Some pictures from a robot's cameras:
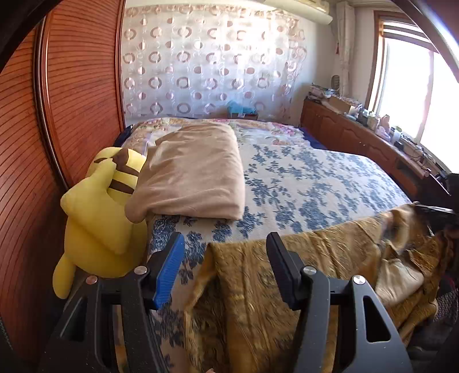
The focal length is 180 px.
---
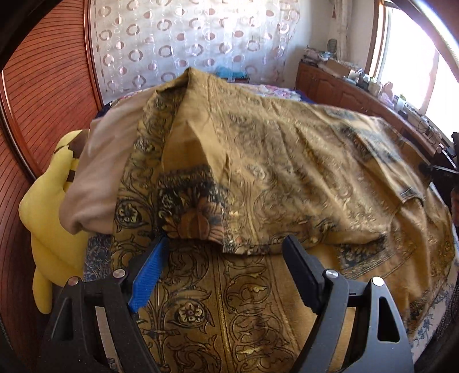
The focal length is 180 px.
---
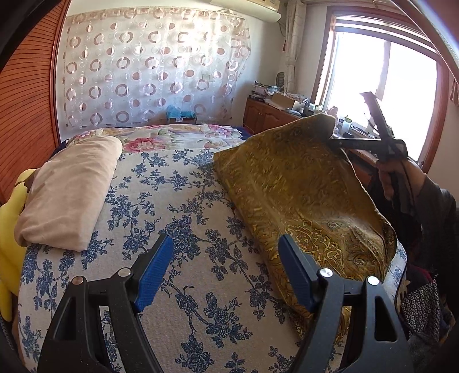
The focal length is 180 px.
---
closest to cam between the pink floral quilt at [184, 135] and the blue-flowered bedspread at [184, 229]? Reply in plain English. The nearer to the camera, of the pink floral quilt at [184, 135] and the blue-flowered bedspread at [184, 229], is the blue-flowered bedspread.
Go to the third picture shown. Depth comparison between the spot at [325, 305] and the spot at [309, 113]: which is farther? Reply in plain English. Looking at the spot at [325, 305] and the spot at [309, 113], the one further back is the spot at [309, 113].
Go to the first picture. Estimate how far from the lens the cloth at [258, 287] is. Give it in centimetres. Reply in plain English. Relative to the camera, the cloth at [258, 287] sits at a depth of 14.0 centimeters.
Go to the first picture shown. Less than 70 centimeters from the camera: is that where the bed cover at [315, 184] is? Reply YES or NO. YES
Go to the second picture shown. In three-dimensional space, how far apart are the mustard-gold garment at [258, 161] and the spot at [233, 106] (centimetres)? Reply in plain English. The segment joining the mustard-gold garment at [258, 161] and the spot at [233, 106] has a length of 8.8 centimeters.
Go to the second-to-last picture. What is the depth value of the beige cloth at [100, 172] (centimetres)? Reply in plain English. The z-distance from the camera to the beige cloth at [100, 172] is 13.1 centimeters.
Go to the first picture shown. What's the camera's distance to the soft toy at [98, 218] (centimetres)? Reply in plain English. The soft toy at [98, 218] sits 26.5 centimeters from the camera.
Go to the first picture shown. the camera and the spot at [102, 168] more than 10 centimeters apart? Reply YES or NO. YES
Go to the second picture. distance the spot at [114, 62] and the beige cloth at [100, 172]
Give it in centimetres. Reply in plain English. Measured point to point, the spot at [114, 62] and the beige cloth at [100, 172] are 191.0 centimeters apart.
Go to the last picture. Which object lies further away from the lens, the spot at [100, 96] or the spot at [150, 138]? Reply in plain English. Of the pair the spot at [100, 96] and the spot at [150, 138], the one farther out is the spot at [100, 96].
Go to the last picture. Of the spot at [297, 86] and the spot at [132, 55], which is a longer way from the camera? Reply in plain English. Comparing the spot at [297, 86] with the spot at [132, 55], the object at greater depth is the spot at [297, 86].
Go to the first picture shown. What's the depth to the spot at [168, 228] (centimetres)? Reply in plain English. Seen from the camera, the spot at [168, 228] lies at a depth of 20.7 centimeters.
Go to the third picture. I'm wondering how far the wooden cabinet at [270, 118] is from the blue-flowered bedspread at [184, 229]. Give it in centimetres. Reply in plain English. The blue-flowered bedspread at [184, 229] and the wooden cabinet at [270, 118] sit about 189.0 centimeters from each other.
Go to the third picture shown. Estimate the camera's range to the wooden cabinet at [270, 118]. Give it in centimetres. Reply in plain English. From the lens, the wooden cabinet at [270, 118] is about 179.3 centimeters away.
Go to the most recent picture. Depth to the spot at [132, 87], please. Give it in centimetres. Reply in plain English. The spot at [132, 87] is at a depth of 141.0 centimeters.
